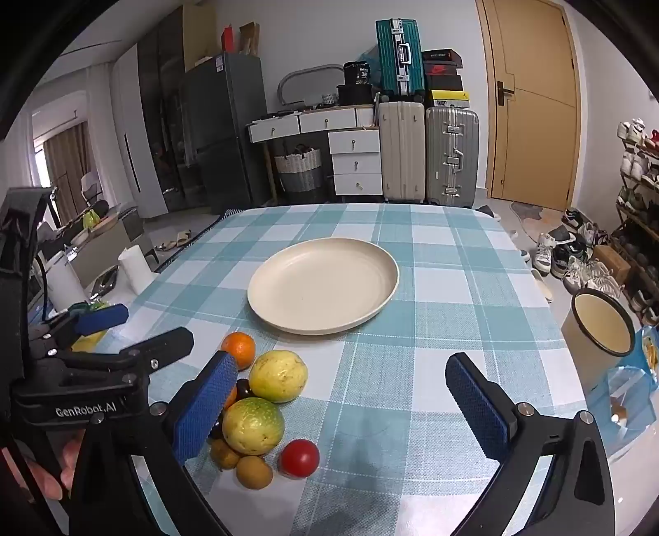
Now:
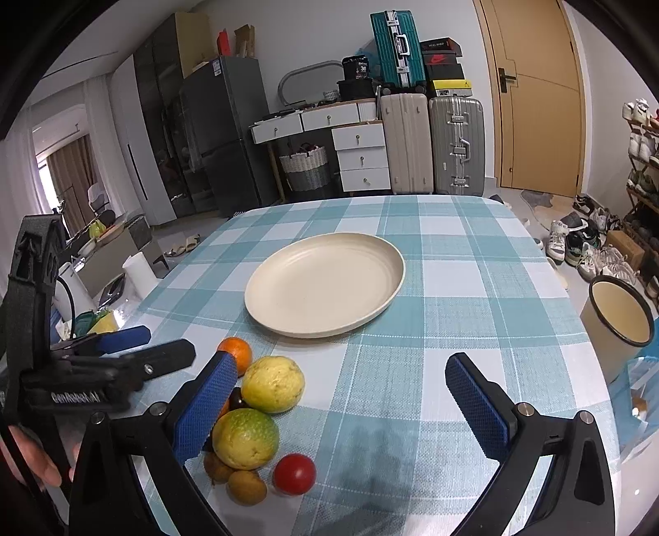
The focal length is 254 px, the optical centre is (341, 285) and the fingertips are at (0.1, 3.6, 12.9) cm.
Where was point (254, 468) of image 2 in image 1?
[262, 453]
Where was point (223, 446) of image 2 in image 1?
[234, 432]
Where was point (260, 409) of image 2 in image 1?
[268, 398]
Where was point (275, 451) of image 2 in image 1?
[281, 438]
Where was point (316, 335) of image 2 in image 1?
[316, 332]
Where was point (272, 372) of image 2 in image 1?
[280, 364]
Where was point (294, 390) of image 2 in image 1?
[299, 381]
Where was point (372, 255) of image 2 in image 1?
[368, 261]
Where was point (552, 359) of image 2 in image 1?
[531, 362]
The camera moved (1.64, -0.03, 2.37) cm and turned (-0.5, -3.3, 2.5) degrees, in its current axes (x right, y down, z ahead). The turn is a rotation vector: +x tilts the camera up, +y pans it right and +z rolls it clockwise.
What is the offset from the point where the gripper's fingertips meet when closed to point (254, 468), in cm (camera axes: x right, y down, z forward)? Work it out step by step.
Match in image 1: (262, 453)
Lens distortion: too large to triangulate
Depth by eye ≈ 14.2 cm
Right of the camera ≈ -6.4 cm
Down from the camera ≈ 13.4 cm
From the fingertips = (right, down, depth) - fingertips = (-6.4, 13.4, 14.2) - (0.1, 3.6, 12.9) = (-6.5, 9.8, 1.3) cm
If I closed now, would that point be between the fingertips? no
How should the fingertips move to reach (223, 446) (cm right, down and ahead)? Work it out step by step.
Match in image 1: (234, 432)
Lens distortion: too large to triangulate
Depth by eye ≈ 13.6 cm
Right of the camera ≈ -8.2 cm
Down from the camera ≈ 11.2 cm
From the fingertips = (right, down, depth) - fingertips = (-8.2, 11.2, 13.6) - (0.1, 3.6, 12.9) = (-8.3, 7.6, 0.7) cm
If I closed now, would that point be between the fingertips? no
